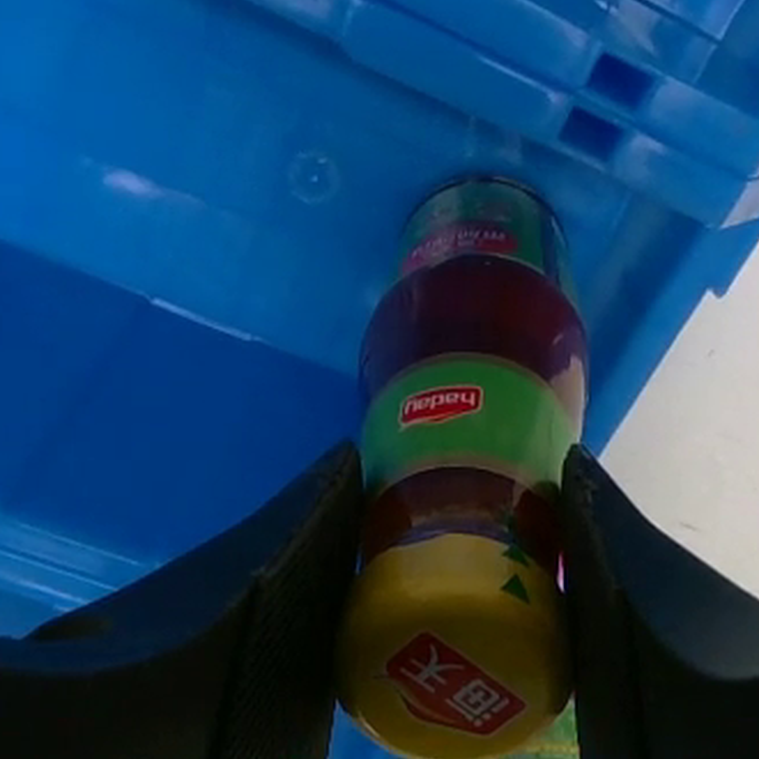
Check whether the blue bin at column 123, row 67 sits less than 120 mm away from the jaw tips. No
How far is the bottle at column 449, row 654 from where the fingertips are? 37 mm
